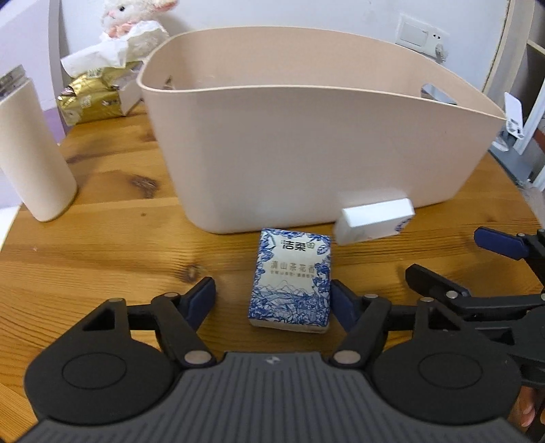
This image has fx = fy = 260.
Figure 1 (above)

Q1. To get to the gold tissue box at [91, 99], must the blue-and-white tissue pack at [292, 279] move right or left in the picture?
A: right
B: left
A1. B

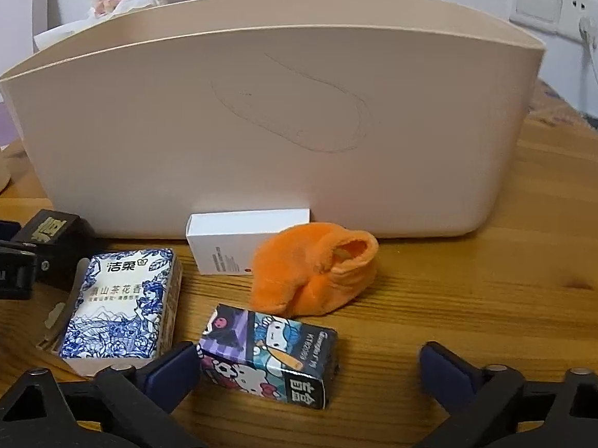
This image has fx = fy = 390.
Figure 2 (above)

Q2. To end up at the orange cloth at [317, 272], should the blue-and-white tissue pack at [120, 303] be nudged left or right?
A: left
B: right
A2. B

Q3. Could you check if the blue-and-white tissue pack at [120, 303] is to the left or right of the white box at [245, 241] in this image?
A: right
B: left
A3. B

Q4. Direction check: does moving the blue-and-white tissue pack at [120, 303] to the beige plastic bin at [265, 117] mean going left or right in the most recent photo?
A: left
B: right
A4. B

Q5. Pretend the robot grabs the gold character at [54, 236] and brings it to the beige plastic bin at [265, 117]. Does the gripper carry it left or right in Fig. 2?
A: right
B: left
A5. A

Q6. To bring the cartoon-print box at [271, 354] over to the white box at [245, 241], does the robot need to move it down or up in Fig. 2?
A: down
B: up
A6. B

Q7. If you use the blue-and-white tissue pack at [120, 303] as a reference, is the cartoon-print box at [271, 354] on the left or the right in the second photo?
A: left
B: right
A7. B

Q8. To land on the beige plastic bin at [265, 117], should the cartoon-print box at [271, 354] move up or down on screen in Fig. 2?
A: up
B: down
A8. A

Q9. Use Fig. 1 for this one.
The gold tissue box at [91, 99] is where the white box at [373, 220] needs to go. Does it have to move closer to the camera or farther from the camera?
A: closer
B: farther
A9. B

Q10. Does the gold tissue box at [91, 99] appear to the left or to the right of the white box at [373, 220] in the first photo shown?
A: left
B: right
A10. A

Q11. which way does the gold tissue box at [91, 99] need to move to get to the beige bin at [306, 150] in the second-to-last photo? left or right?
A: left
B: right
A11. B

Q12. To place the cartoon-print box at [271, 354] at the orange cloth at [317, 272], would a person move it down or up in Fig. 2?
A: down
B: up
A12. B

